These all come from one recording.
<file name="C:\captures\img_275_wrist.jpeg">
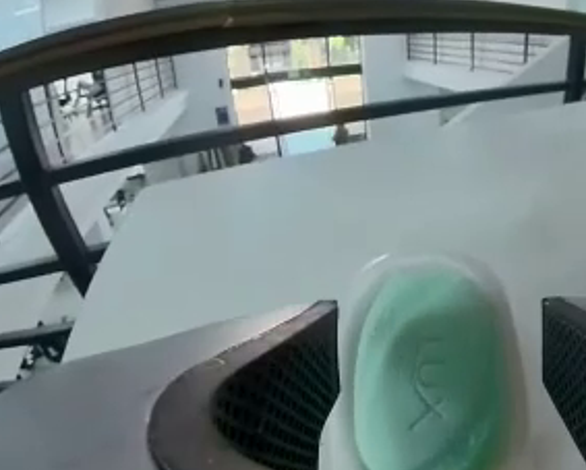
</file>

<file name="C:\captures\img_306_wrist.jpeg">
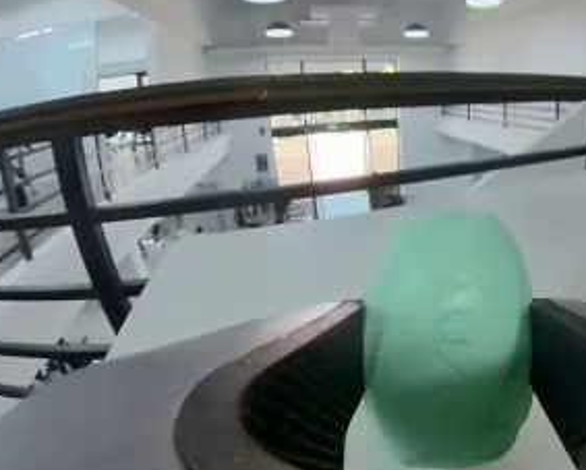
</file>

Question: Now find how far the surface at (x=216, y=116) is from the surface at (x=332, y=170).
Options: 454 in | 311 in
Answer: 311 in

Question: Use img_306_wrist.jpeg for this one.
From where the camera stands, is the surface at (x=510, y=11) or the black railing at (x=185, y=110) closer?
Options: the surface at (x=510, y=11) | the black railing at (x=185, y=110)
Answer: the black railing at (x=185, y=110)

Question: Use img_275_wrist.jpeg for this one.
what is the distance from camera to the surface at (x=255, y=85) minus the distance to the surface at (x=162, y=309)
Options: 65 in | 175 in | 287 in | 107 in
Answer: 287 in

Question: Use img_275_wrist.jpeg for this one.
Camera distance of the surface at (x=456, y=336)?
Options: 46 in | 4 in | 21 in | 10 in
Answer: 4 in

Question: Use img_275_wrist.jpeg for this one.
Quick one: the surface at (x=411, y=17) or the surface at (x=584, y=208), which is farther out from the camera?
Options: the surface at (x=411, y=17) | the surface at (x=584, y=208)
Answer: the surface at (x=411, y=17)

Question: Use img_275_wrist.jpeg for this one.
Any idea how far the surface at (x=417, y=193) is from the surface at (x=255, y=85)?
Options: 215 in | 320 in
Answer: 320 in

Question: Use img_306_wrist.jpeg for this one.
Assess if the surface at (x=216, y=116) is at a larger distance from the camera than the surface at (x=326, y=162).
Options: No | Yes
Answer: No

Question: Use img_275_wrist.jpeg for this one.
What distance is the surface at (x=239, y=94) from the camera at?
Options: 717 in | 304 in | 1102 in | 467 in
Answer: 304 in

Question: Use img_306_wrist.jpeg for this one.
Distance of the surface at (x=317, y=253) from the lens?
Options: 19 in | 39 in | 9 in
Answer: 19 in

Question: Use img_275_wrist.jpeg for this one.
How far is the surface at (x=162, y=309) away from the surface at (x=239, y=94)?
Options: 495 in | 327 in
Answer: 327 in

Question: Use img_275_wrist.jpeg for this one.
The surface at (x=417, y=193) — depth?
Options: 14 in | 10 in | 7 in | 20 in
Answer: 14 in

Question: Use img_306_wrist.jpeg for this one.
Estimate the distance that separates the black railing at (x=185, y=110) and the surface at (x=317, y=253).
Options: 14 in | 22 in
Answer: 14 in

